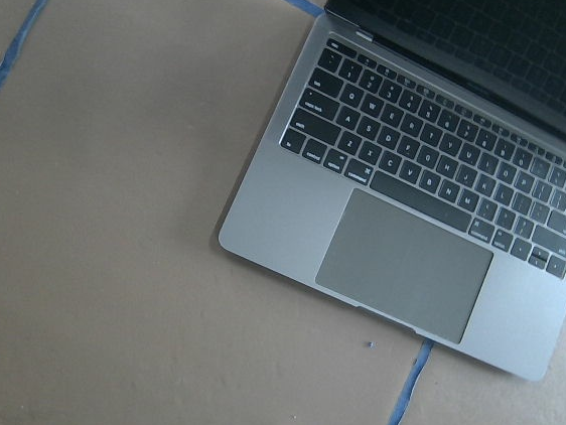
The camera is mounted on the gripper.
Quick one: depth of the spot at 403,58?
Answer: 15.8 inches from the camera.
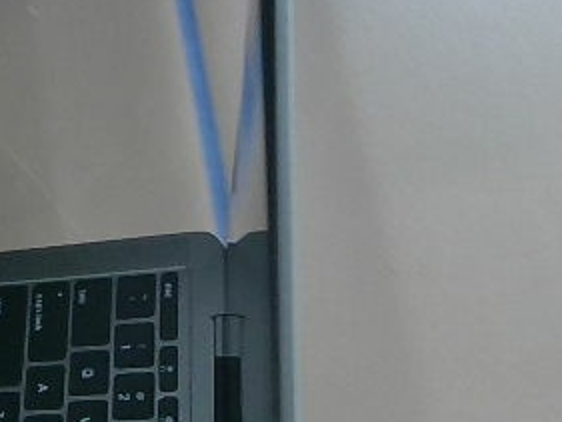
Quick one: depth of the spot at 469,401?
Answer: 18.2 inches from the camera.
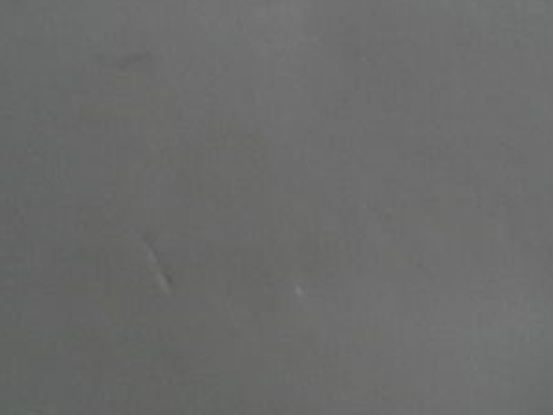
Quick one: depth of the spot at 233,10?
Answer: 10.5 inches from the camera.
